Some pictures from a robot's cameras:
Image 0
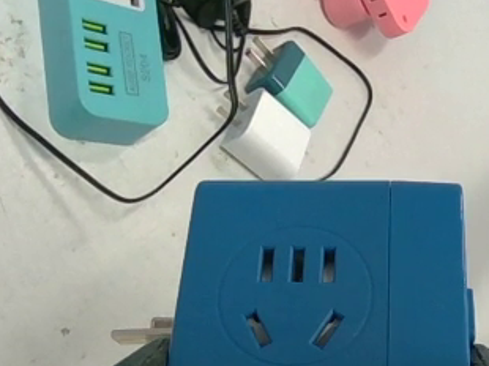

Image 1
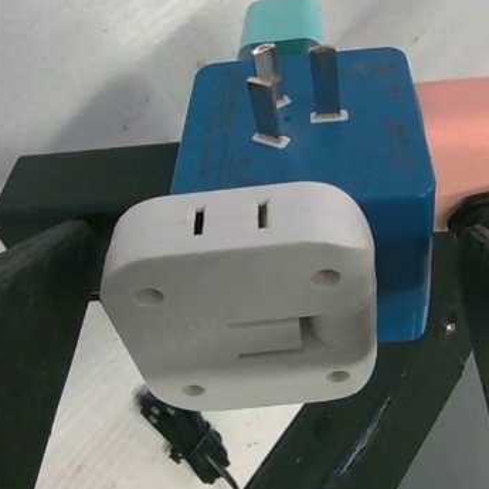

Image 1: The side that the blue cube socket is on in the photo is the right.
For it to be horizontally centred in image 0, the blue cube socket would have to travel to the left.
